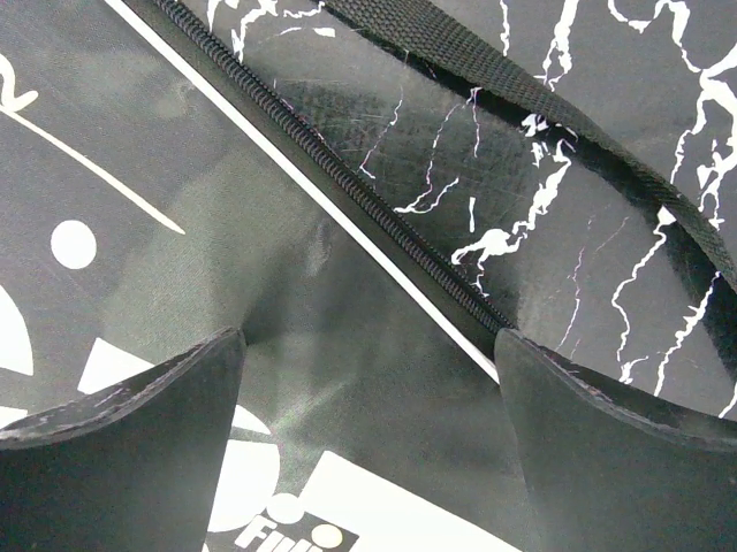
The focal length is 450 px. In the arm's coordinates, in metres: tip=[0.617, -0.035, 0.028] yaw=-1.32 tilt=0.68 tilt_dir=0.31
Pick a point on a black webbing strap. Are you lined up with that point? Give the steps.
Black webbing strap: pixel (412, 25)
Spot straight below the gripper: (368, 337)
Gap right in the image ~ 0.015 m
Gap up in the image ~ 0.097 m
Image right, in the arm's axes = (cos(yaw), sin(yaw)) = (cos(-1.32), sin(-1.32)) = (0.248, -0.969)
Image up, in the arm's axes = (-sin(yaw), cos(yaw)) = (0.969, 0.248)
Move = gap right * image right + gap up * image up = 0.015 * (0.248, -0.969) + 0.097 * (0.969, 0.248) = (0.098, 0.010) m
New position = tip + move = (0.617, -0.035) + (0.098, 0.010) = (0.715, -0.025) m
Length of the move = sqrt(0.098**2 + 0.010**2) = 0.099 m
Lined up (within 0.02 m)? 0.099 >= 0.02, so no
